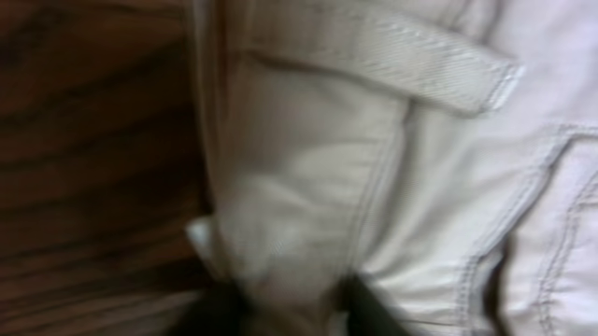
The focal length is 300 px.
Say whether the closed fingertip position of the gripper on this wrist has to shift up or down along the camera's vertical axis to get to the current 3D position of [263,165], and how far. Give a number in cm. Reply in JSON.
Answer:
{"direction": "up", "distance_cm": 3.5}

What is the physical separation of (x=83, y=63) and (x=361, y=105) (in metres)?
0.070

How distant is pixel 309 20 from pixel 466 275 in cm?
9.9

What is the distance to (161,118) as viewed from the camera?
3.12 inches

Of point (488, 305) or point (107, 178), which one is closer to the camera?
point (107, 178)

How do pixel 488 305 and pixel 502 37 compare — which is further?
pixel 488 305

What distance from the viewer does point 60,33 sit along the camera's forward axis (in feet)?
0.226

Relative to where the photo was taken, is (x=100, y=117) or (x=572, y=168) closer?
(x=100, y=117)

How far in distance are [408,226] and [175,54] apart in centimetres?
8.3

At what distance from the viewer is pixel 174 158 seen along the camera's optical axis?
0.271ft

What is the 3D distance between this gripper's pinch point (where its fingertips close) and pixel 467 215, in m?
0.059

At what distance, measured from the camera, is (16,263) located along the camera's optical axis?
3.11 inches

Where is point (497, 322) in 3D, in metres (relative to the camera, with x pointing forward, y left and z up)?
(0.115, -0.076, -0.059)

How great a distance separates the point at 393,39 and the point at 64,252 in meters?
0.105

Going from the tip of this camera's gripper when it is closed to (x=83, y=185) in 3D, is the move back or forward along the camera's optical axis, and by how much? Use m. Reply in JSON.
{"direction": "back", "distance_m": 0.017}

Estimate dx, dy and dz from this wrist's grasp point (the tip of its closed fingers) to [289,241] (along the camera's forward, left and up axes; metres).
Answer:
(-0.011, 0.002, 0.013)

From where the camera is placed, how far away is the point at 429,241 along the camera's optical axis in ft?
0.323

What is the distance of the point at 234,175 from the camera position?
8.2cm

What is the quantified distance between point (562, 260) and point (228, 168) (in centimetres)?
12.4

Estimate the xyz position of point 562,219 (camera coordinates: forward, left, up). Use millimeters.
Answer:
(107, -93, -18)

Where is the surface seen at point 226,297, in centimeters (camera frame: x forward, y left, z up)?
(6.7, 1.6, -2.8)

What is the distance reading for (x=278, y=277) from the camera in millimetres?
85

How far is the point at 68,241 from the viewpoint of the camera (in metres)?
0.081

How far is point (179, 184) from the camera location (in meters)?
0.085

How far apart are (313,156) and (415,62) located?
0.038 meters
